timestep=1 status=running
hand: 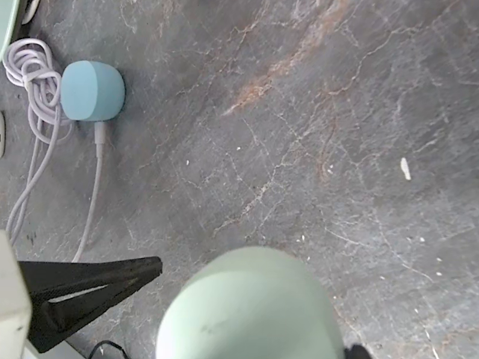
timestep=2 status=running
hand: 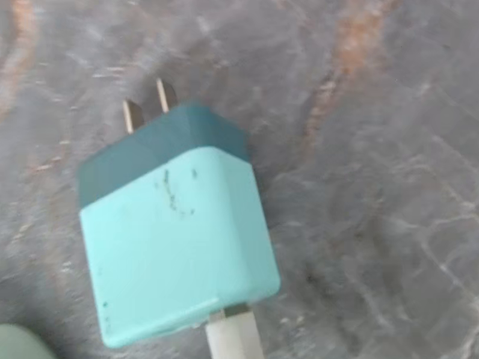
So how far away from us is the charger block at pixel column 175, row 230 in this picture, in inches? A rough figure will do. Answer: Around 4 inches.
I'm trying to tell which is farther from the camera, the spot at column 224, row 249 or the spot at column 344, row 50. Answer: The spot at column 344, row 50 is the farther one.
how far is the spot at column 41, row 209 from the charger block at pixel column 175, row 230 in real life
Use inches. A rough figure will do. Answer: Best guess: 4 inches.
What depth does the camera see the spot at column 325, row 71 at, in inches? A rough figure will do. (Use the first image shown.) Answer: Around 9 inches.
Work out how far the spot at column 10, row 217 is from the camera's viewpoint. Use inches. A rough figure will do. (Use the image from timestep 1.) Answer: The depth is 20 inches.
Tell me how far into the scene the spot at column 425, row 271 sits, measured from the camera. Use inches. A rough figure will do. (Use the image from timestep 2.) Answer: 4 inches.
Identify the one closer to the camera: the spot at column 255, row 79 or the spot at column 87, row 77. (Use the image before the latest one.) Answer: The closer one is the spot at column 255, row 79.
